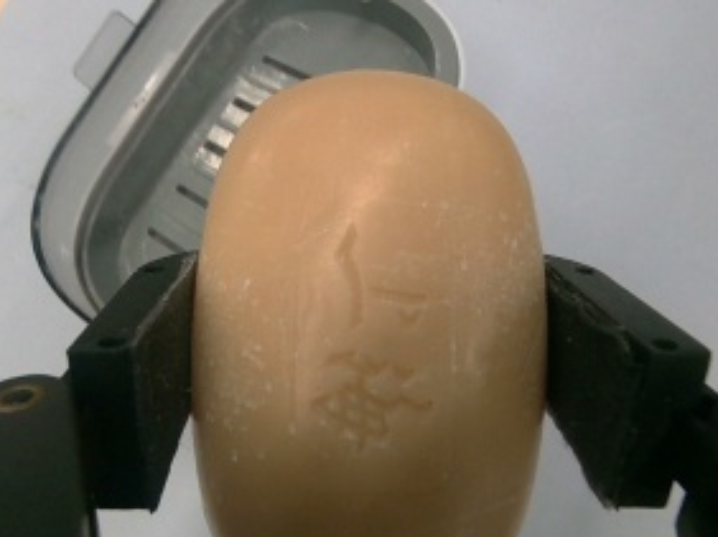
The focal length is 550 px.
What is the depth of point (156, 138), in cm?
17.1
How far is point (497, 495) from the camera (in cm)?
8.8
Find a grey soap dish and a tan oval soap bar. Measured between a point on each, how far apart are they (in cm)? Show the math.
Grey soap dish: pixel (215, 54), depth ≈ 17.4 cm
Tan oval soap bar: pixel (370, 301), depth ≈ 8.1 cm
Difference in the image plane ≈ 8.9 cm
Depth difference = 17.4 - 8.1 = 9.3 cm
Total distance = sqrt(difference in the image plane^2 + depth difference^2) = sqrt(8.9^2 + 9.3^2) = 12.9 cm
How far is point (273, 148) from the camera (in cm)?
9.2
